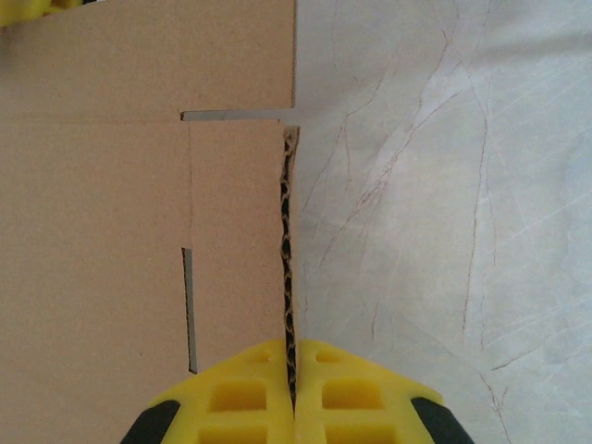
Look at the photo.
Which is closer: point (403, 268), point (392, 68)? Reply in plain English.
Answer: Point (403, 268) is nearer.
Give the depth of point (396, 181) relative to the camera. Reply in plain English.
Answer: Close to 7.0 inches.
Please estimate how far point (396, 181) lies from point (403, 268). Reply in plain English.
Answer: I'd say 1.7 inches.
